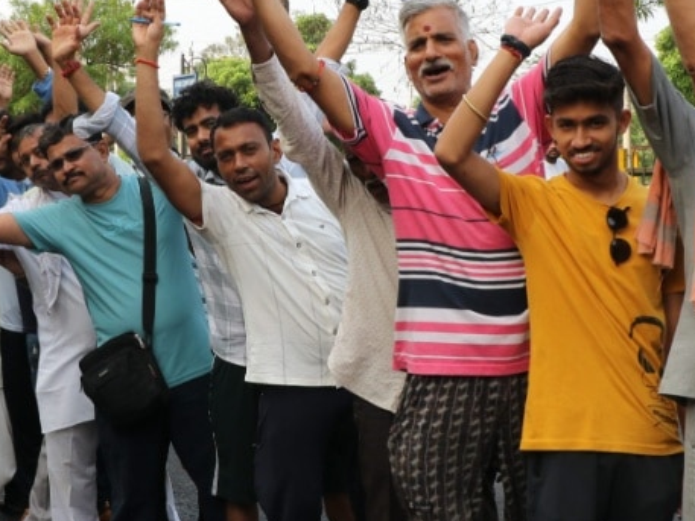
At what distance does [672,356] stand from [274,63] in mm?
1452

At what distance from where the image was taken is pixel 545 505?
400cm

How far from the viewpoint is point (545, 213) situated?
13.4ft

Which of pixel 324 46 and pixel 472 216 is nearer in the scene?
pixel 472 216

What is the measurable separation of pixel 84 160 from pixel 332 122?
1.48 meters

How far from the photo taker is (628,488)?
398 centimetres

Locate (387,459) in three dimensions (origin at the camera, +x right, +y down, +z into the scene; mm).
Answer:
(121, 618, 4589)

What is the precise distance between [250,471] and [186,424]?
48cm

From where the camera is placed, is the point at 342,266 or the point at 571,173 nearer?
the point at 571,173

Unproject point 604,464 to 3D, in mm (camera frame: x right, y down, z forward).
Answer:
(682, 542, 3965)

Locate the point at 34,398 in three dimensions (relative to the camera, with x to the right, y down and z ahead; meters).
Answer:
(-1.55, 0.68, 7.21)

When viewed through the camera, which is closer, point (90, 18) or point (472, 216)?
point (472, 216)

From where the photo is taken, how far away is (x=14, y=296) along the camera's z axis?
6.97 m

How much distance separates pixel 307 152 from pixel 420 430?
3.06 feet

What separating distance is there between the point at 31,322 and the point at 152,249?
1.65 meters

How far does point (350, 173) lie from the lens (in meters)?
4.67

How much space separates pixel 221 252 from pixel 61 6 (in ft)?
4.11

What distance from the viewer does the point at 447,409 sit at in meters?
4.22

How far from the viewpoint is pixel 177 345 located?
5.64m

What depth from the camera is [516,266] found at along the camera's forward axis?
14.0 feet

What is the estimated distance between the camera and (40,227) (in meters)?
5.51
